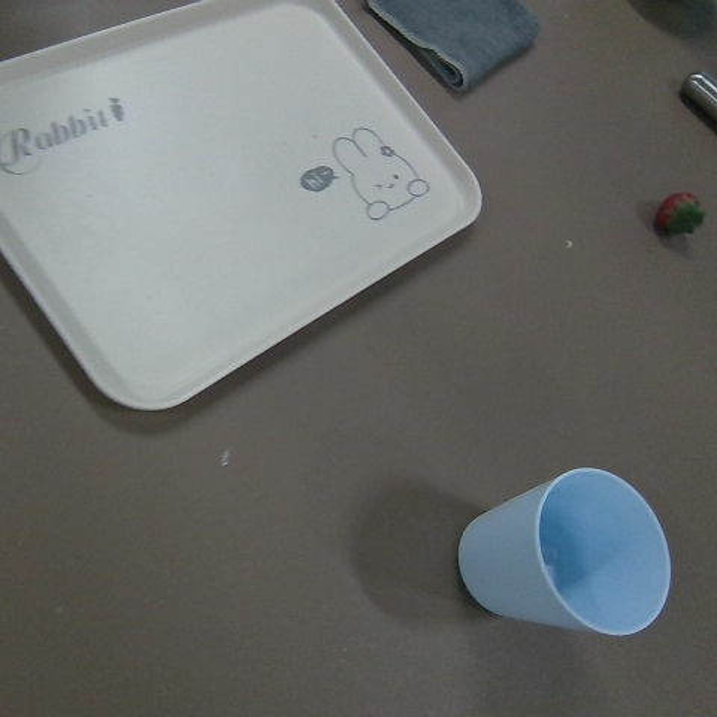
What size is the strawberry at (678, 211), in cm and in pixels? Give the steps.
Physical size ≈ 3.1 cm
Opposite edges: (677, 193), (681, 234)
Size in the image = √((681 − 677)² + (234 − 193)²) = 41 px
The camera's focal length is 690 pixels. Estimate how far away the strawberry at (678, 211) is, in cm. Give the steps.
Depth = focal length × physical size / size in the image = 690 × 3.1 / 41 = 52.2 cm
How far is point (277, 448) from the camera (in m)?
0.38
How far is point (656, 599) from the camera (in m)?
0.33
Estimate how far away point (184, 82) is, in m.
0.45
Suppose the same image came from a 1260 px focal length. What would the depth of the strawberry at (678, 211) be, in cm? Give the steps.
Depth = focal length × physical size / size in the image = 1260 × 3.1 / 41 = 95.3 cm
